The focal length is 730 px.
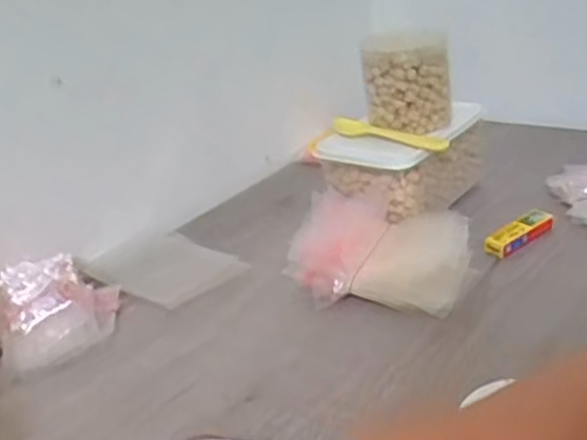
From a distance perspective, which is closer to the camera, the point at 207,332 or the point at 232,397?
the point at 232,397

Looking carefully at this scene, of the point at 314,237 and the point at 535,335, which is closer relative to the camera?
the point at 535,335

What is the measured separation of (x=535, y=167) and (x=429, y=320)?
14.01 inches

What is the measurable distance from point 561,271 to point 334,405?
0.917 ft

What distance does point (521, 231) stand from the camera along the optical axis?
73.9cm

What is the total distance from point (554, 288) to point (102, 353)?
422mm

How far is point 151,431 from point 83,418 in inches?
2.41

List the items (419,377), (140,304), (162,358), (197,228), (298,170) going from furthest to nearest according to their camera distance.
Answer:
(298,170)
(197,228)
(140,304)
(162,358)
(419,377)

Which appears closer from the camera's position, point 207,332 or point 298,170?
point 207,332

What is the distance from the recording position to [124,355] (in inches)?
26.28

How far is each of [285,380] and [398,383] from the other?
0.097 m

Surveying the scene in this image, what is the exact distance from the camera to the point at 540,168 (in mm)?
901

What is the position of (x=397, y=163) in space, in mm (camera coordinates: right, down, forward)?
(110, -59, 756)

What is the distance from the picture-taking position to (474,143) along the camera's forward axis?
84.7 cm

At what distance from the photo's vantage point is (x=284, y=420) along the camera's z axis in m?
0.556

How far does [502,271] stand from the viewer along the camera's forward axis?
0.707 metres

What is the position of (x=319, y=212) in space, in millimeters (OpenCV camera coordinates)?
(27, -8, 720)

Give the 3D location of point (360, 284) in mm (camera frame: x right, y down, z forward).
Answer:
(64, 61, 680)

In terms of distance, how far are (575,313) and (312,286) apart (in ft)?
0.800

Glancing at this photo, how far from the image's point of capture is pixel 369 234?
0.719 metres

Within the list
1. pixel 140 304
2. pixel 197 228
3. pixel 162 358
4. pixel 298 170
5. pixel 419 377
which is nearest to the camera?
pixel 419 377

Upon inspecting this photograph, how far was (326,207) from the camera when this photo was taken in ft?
2.383

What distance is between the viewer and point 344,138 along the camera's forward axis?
809 millimetres
